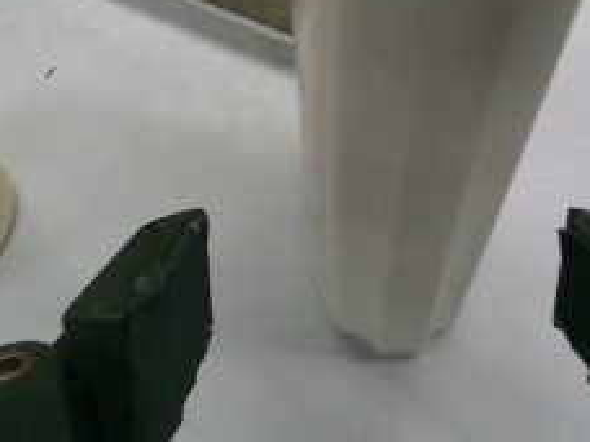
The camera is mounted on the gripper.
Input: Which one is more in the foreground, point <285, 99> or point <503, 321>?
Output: point <503, 321>
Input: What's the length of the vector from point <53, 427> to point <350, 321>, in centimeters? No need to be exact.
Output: 12 cm
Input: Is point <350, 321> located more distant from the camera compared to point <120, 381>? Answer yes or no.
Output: yes
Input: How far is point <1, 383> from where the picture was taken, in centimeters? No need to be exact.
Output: 7 cm
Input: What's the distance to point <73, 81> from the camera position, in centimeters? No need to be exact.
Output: 26 cm
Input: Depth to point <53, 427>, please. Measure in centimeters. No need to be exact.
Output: 6 cm
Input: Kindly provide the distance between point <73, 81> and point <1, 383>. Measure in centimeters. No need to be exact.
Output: 22 cm
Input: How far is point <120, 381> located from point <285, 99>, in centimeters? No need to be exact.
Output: 19 cm
